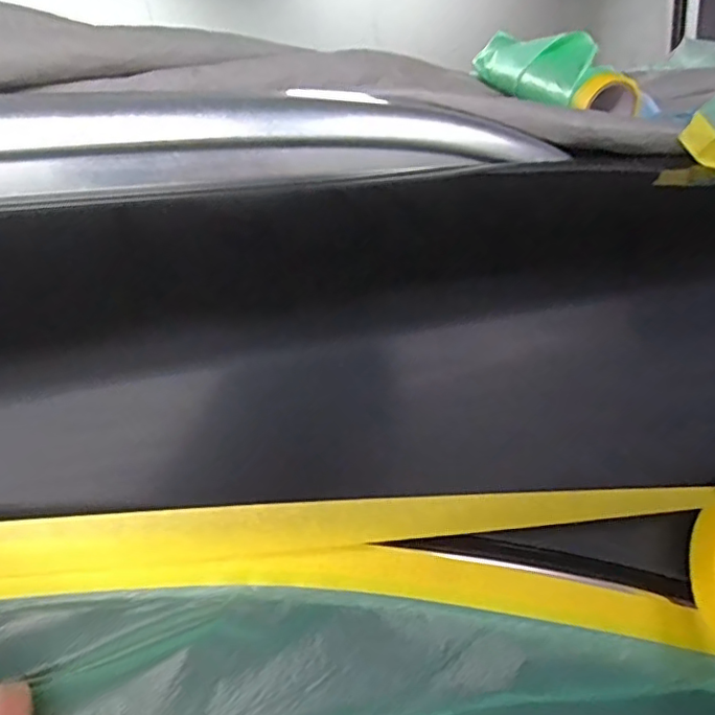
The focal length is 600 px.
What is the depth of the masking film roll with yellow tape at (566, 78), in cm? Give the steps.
Edges: (472, 66), (636, 82)
Real span: about 11.3 cm
Span in pixels = sqrt((636 - 472)^2 + (82 - 66)^2) = 165 px
Distance = focal length * real span / span in pixels = 600 * 11.3 / 165 = 41.1 cm
